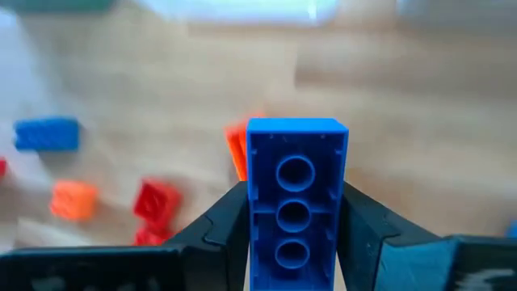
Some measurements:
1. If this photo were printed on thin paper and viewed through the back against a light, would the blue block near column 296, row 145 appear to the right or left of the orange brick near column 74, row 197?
left
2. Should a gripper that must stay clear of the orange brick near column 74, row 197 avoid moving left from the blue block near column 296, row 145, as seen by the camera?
yes
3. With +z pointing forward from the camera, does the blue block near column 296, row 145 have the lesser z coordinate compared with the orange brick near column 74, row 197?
yes
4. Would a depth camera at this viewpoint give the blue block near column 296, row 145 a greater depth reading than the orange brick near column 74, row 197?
no
